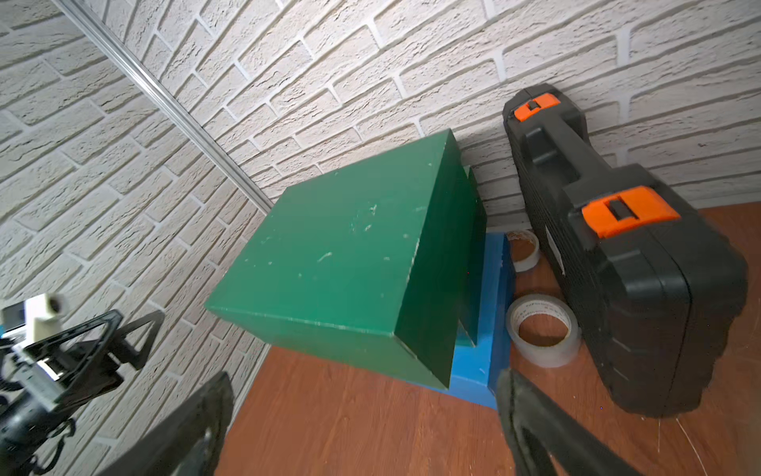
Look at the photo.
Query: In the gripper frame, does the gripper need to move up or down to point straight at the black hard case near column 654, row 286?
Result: To aim directly at the black hard case near column 654, row 286, the end effector must shift, in its own frame, down.
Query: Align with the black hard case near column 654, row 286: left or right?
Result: To bring the tool in line with the black hard case near column 654, row 286, nudge it right.
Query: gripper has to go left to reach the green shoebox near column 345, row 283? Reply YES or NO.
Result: YES
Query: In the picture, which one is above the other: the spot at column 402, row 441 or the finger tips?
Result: The finger tips appear above the spot at column 402, row 441 in the picture.
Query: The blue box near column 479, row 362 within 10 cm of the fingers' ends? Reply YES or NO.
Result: NO
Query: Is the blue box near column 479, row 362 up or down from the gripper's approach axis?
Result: To aim directly at the blue box near column 479, row 362, the end effector must shift, in its own frame, down.
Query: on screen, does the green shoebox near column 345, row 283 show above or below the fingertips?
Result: In the 2D image, the green shoebox near column 345, row 283 is above the fingertips.
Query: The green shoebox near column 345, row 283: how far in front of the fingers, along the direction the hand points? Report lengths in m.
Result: Looking down the gripper's axis, the fingertips are behind the green shoebox near column 345, row 283 by 0.145 m.
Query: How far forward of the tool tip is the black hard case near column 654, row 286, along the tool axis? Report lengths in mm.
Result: Along the tool axis, the black hard case near column 654, row 286 sits beyond the tool tip by 93 mm.
